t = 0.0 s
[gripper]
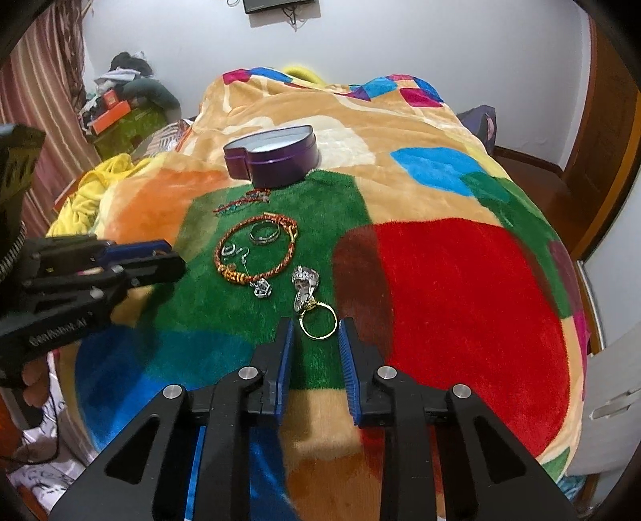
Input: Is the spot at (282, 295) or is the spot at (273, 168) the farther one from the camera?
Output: the spot at (273, 168)
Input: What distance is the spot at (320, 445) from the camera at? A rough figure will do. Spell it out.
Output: nine centimetres
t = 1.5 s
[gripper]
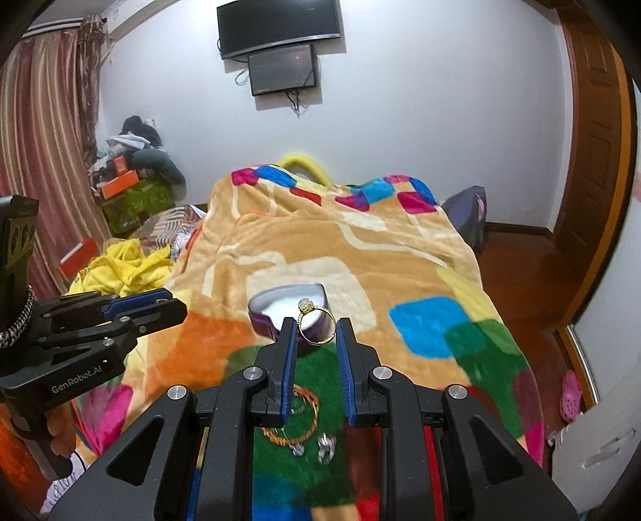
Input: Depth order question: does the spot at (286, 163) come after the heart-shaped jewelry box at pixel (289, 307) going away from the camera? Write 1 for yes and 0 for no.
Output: 1
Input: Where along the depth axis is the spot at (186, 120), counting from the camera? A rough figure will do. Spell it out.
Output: one hundred thirty-seven centimetres
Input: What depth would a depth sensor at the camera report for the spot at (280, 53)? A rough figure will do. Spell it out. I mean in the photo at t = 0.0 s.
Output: one hundred six centimetres
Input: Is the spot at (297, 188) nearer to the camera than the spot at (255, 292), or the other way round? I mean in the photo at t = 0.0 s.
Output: the spot at (255, 292)
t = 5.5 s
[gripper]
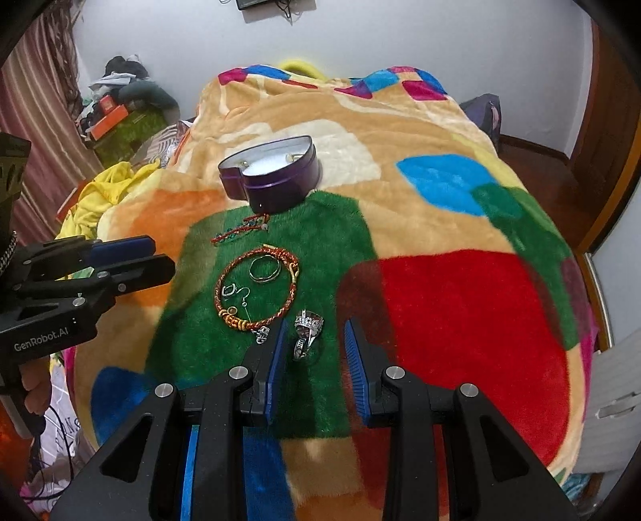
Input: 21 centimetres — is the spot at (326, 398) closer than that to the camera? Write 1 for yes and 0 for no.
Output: 1
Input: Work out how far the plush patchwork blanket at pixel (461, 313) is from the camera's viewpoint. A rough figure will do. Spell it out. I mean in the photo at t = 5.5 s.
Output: twelve centimetres
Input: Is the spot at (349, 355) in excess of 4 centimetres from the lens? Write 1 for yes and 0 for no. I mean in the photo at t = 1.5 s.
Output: 1
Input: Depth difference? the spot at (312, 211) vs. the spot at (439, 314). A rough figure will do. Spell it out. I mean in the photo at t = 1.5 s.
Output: thirty-seven centimetres
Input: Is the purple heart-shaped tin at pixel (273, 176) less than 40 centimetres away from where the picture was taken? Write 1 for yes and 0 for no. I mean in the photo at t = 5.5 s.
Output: 1
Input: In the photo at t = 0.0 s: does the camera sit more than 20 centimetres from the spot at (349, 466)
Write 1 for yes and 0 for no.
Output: 0
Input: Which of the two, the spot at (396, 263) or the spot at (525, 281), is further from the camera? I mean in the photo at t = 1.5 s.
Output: the spot at (525, 281)
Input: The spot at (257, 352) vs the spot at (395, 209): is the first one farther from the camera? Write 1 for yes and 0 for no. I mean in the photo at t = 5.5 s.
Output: 0
